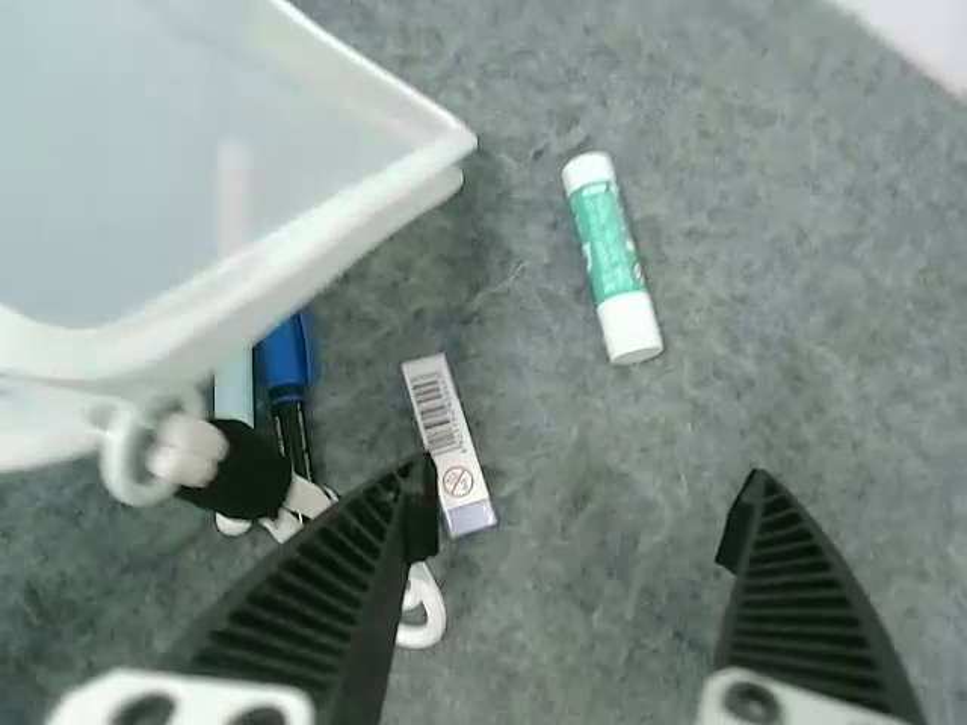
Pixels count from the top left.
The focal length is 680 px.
Tell me the width of the green-and-white glue stick near <612, 257> in the real world. Give it in metres.
around 0.019 m
how far away is the green-and-white glue stick near <612, 257> from the black pen near <280, 379>
Give it in metres.
around 0.127 m
So how long's the green-and-white glue stick near <612, 257> in metres?
around 0.085 m
What's the z-distance of the small barcoded stick near <446, 444> from the camera in metres?
around 0.225 m
